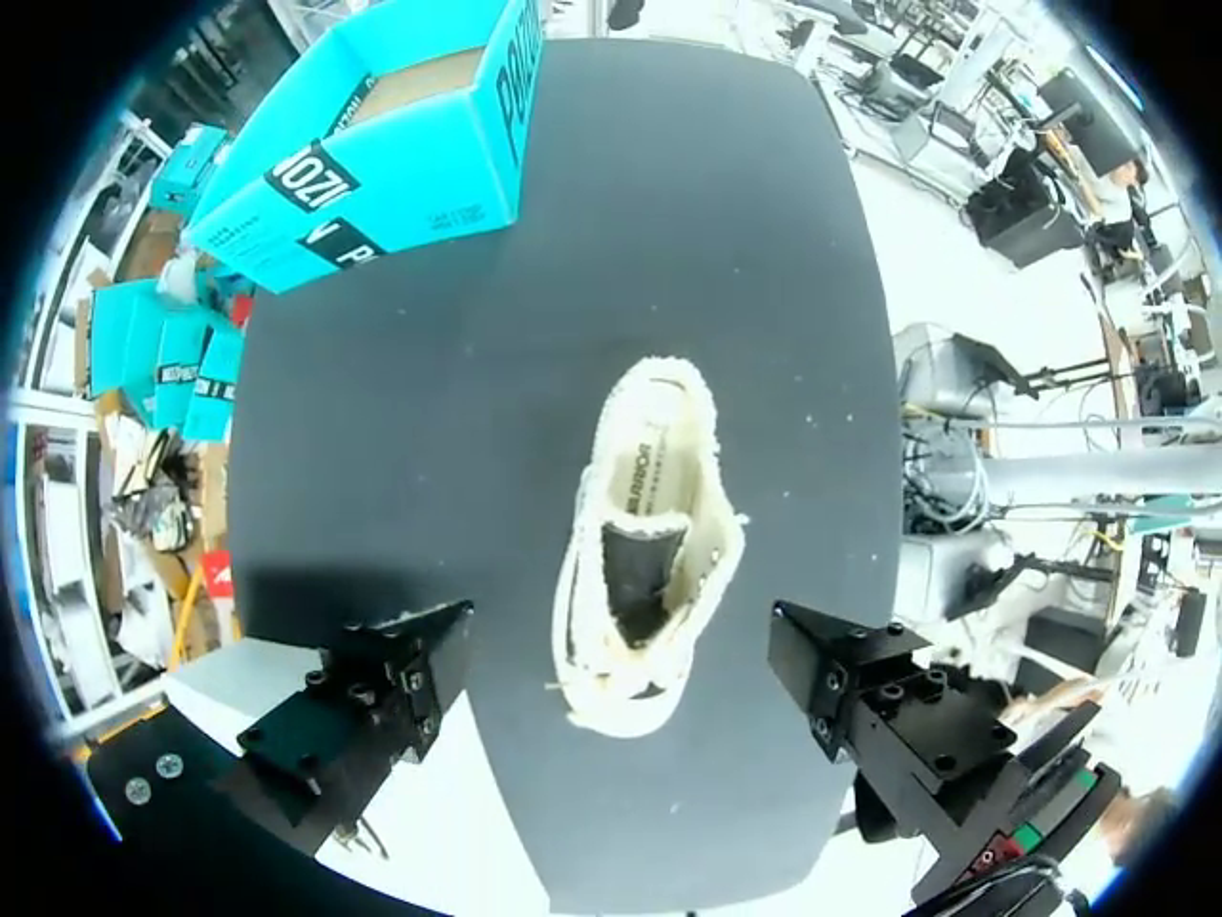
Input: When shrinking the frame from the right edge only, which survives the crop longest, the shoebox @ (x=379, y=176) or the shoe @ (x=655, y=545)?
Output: The shoebox
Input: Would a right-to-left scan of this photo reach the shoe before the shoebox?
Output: Yes
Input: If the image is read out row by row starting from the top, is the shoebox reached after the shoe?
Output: No
